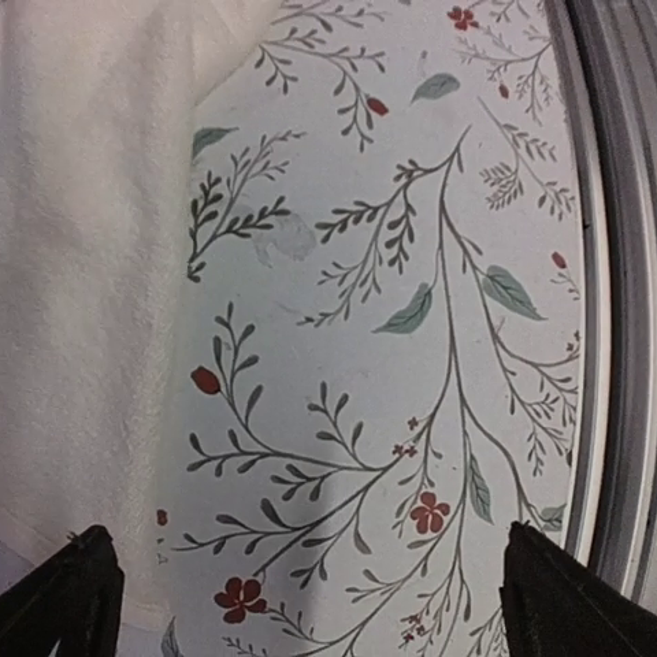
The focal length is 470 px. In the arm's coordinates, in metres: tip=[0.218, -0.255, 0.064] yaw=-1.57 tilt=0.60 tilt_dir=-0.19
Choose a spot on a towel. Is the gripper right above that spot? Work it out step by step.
Towel: at (32, 177)
Where the gripper would land: (288, 495)
Gap right in the picture: about -0.106 m
Gap up in the picture: about 0.120 m
Picture right, in the arm's axes = (cos(yaw), sin(yaw)) = (cos(-1.57), sin(-1.57)) = (0.001, -1.000)
Picture up, in the arm's axes = (-sin(yaw), cos(yaw)) = (1.000, 0.001)
Move = gap right * picture right + gap up * picture up = -0.106 * (0.001, -1.000) + 0.120 * (1.000, 0.001) = (0.120, 0.106) m
New position = tip + move = (0.218, -0.255) + (0.120, 0.106) = (0.338, -0.149) m
Length of the move = sqrt(0.120^2 + 0.106^2) = 0.160 m
Lined up (within 0.02 m)? 0.160 >= 0.02, so no
